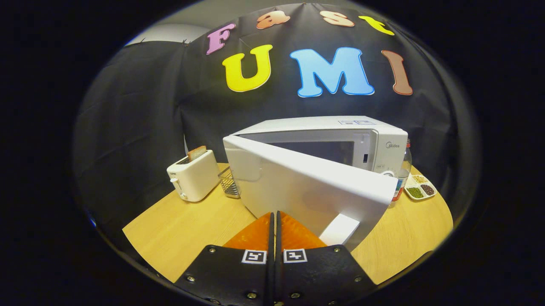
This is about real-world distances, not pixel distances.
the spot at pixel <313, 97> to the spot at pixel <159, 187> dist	1052 mm.
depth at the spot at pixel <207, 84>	660 mm.
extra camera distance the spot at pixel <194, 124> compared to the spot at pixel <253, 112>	119 mm.
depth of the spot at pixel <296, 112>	601 mm.
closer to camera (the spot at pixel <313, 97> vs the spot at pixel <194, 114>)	The spot at pixel <313, 97>.
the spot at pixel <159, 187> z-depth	643 mm.
